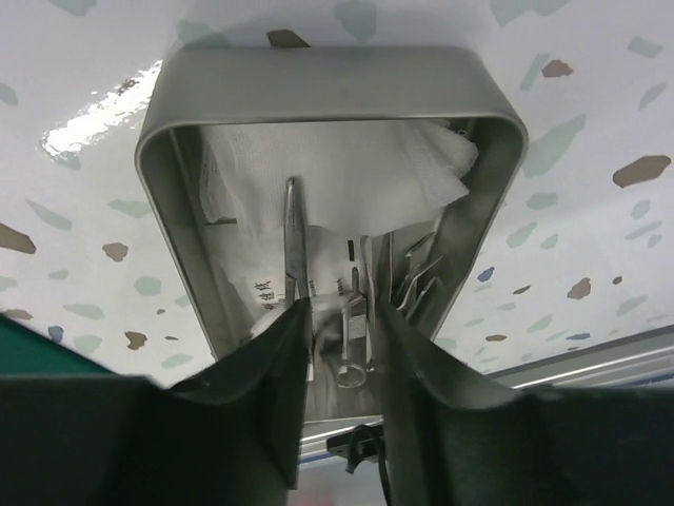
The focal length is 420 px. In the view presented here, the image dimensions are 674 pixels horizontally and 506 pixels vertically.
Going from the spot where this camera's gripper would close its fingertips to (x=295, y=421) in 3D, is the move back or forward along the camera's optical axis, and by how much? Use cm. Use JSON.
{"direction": "back", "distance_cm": 5.0}

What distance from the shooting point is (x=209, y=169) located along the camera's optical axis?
11.8 cm

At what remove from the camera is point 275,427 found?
2.89 inches

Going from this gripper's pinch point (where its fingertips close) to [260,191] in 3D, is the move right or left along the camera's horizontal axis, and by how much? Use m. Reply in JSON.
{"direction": "left", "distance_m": 0.023}

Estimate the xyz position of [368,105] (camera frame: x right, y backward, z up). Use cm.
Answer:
(0.5, -8.4, 3.1)

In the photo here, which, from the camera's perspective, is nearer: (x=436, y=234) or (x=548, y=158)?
(x=548, y=158)

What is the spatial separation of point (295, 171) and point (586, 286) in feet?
0.553

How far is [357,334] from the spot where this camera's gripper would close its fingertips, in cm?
4.8

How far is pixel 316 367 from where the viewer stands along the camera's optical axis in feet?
0.696

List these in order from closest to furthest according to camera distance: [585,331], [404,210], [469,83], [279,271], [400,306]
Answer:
[469,83] < [404,210] < [279,271] < [400,306] < [585,331]

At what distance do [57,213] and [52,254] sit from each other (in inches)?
0.92

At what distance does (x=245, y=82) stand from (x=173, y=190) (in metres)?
0.039

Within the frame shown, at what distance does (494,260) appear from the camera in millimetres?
181

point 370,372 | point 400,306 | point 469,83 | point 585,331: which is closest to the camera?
point 469,83

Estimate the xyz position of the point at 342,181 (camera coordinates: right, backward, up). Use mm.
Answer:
(-1, -118, 22)

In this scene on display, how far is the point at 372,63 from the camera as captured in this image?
3.79 inches

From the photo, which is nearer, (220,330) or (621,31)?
(621,31)

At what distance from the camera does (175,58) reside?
0.315 feet

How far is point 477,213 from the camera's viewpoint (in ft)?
0.399

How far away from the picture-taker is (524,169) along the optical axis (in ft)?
0.460

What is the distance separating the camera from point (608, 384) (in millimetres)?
332

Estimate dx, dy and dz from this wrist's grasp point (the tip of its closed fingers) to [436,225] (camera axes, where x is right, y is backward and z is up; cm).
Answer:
(3.6, -0.8, 3.1)

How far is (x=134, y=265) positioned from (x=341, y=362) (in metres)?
0.107

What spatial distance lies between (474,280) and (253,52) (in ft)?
0.458

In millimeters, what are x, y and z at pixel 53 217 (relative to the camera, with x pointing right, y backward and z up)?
(-96, -134, 14)

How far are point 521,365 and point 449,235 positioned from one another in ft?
0.608

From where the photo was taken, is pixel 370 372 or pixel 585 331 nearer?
pixel 370 372
